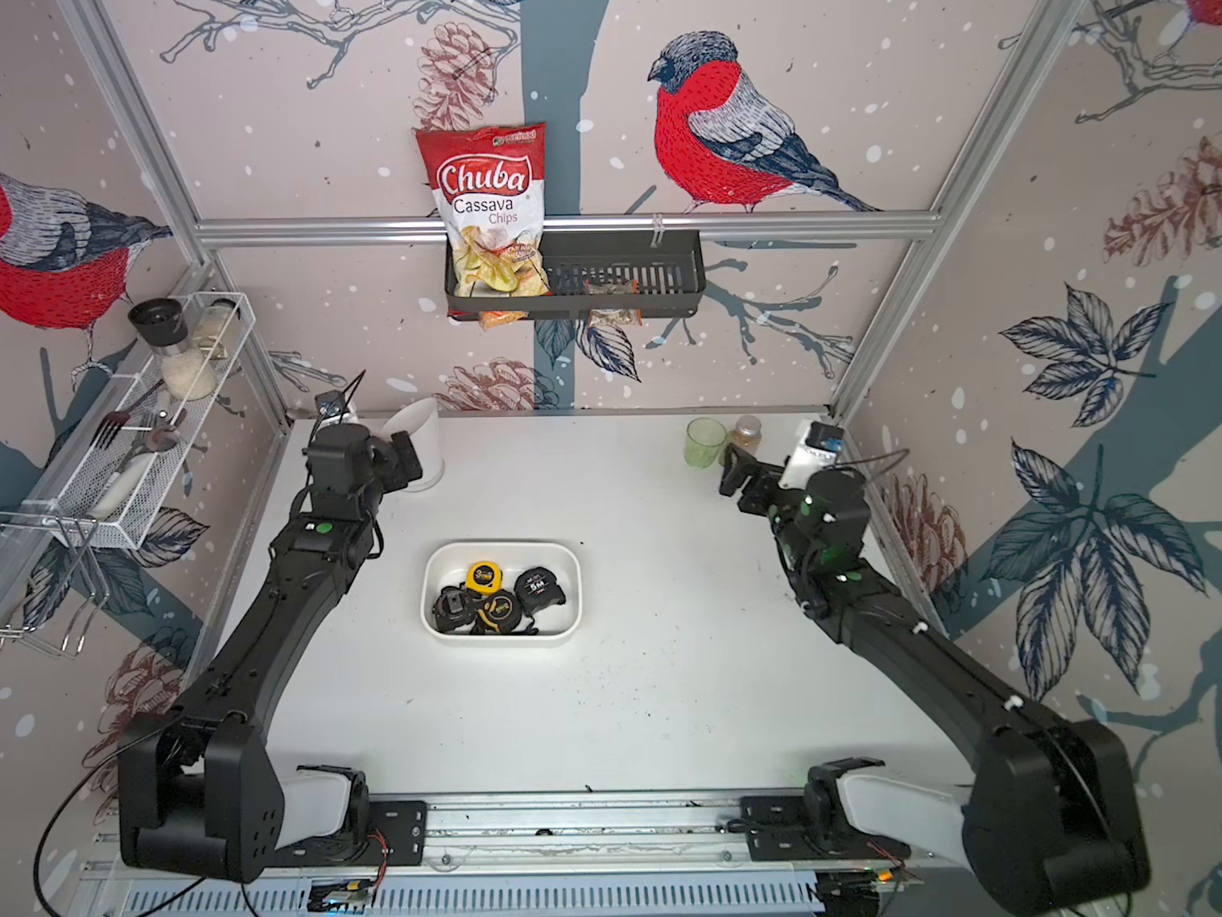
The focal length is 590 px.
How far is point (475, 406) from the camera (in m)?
1.27
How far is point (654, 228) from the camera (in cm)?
92.6
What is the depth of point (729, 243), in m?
1.03
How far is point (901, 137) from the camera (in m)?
0.88
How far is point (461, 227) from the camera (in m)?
0.85
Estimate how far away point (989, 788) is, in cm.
42.5
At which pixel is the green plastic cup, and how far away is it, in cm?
(705, 436), 114.0 cm
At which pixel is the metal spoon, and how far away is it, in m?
(163, 437), 0.721 m
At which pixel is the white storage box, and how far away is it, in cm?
(445, 564), 95.5 cm
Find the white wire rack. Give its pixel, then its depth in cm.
(108, 484), 70.5 cm
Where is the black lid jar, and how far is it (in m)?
(187, 372), 0.793 m
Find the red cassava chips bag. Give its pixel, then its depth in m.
(491, 187), 0.830 m
